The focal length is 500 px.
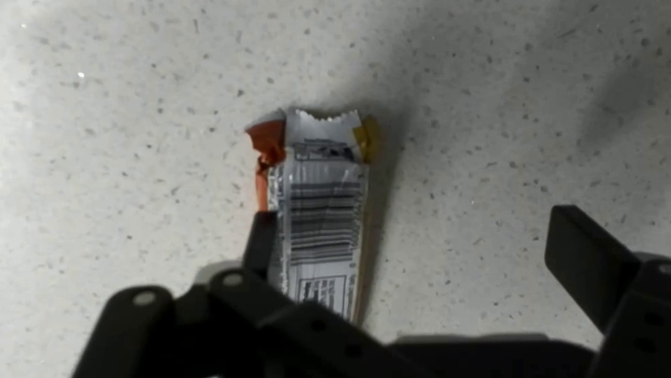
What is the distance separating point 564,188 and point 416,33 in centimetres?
8.9

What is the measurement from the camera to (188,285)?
0.674 ft

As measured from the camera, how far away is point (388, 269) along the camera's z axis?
212 mm

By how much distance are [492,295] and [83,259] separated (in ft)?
0.563

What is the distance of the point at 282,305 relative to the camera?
4.12 inches

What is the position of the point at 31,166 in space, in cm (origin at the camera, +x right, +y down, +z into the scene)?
(-11.0, -0.8, 17.8)

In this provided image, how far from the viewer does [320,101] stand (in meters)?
0.178

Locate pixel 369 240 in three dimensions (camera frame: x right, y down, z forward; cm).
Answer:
(1.3, 2.1, 20.3)

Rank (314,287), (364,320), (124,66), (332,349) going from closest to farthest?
(332,349)
(124,66)
(314,287)
(364,320)

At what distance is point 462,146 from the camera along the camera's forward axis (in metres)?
0.191

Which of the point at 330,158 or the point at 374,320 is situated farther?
the point at 374,320

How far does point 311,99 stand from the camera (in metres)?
0.177

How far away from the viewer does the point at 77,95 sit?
6.66 inches

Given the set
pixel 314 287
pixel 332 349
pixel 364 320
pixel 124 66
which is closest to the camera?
pixel 332 349

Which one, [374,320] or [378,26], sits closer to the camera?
[378,26]

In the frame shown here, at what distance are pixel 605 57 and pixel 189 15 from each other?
0.146 m

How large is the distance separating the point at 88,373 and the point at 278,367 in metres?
0.034

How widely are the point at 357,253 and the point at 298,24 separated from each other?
0.085 metres

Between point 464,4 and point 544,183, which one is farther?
point 544,183

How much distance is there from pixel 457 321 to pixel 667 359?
14.6 centimetres

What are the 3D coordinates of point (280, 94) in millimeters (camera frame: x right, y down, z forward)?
(-20, -33, 175)

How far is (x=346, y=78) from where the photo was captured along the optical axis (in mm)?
175

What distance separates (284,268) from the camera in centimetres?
18.0
